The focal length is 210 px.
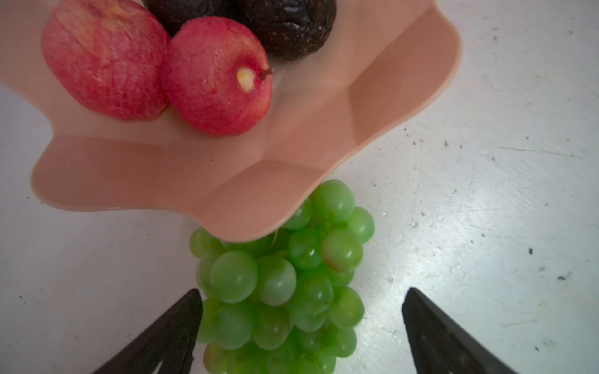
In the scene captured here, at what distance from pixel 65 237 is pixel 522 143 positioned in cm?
34.9

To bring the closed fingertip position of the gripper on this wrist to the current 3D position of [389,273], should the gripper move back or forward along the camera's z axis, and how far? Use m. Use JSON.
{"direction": "forward", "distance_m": 0.047}

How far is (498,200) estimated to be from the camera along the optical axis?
0.136 m

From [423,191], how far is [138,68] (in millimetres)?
180

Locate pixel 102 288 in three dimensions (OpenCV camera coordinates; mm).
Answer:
(-158, 78, 166)

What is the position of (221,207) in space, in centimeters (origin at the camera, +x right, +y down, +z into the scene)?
(-3.8, 1.1, 10.1)

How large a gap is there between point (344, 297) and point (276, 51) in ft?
0.438

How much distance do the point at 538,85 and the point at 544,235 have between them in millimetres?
91

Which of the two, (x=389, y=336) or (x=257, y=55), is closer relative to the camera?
(x=257, y=55)

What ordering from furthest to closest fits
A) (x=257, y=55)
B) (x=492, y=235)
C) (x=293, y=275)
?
(x=492, y=235), (x=257, y=55), (x=293, y=275)

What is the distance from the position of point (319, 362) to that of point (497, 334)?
0.115 meters

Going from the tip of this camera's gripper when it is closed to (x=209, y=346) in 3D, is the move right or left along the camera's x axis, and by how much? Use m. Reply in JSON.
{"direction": "left", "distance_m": 0.045}

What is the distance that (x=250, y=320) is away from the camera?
0.093m

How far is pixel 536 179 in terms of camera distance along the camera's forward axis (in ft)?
0.439

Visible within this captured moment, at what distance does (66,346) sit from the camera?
0.545 feet

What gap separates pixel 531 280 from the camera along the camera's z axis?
0.131 meters

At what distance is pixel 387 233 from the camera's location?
14.3 centimetres

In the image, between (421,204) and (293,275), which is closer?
(293,275)

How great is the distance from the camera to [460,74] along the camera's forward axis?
14.4 centimetres

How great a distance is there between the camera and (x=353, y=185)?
148mm

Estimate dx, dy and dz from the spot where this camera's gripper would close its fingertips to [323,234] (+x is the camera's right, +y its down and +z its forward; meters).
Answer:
(0.011, -0.028, 0.007)

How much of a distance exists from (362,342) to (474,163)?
135mm

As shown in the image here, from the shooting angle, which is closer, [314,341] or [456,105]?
[314,341]

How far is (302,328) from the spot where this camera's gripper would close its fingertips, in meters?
0.018

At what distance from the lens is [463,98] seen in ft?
0.467

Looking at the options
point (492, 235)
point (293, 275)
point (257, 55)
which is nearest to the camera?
point (293, 275)

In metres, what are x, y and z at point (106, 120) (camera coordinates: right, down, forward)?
(-0.114, -0.035, 0.121)
